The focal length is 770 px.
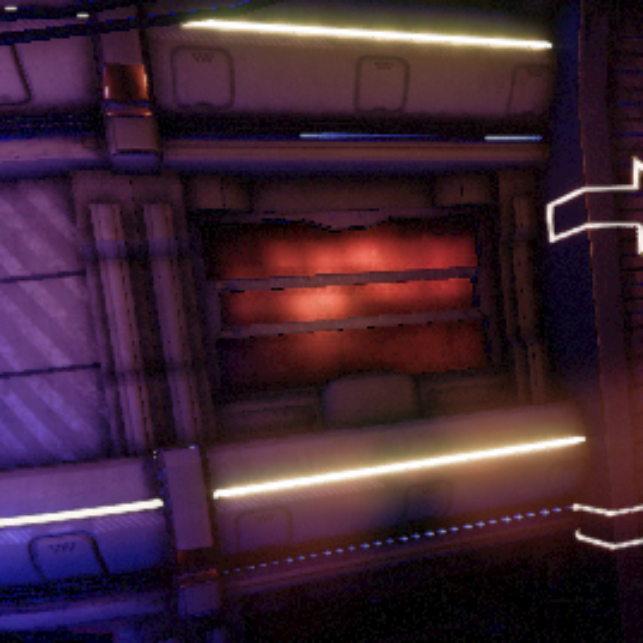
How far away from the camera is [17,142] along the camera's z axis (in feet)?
27.8

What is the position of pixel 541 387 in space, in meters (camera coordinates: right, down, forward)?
(2.88, 0.88, 9.70)

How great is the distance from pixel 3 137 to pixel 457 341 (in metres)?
5.46

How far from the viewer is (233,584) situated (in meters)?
8.30

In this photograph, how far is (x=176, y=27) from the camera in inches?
336

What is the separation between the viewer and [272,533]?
8.25m

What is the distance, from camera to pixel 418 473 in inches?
337

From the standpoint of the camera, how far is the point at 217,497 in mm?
8096

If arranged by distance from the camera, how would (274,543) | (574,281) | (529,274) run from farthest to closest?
(529,274)
(574,281)
(274,543)

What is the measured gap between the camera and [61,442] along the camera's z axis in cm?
891

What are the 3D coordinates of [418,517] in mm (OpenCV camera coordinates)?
(1160, 2327, 8738)

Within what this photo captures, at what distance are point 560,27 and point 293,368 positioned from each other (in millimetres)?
5050

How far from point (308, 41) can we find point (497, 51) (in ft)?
7.23

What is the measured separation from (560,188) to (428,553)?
473cm

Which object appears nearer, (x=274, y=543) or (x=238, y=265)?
(x=274, y=543)

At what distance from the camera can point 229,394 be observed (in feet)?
30.7

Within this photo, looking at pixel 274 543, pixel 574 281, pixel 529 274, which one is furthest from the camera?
pixel 529 274

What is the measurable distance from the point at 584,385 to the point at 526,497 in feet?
5.15

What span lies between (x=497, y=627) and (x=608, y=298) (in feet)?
15.4

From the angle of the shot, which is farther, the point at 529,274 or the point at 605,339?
the point at 529,274

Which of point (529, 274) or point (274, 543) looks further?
point (529, 274)

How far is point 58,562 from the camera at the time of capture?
7871 mm

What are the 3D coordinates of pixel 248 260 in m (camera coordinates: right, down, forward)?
(-0.79, -0.63, 9.68)
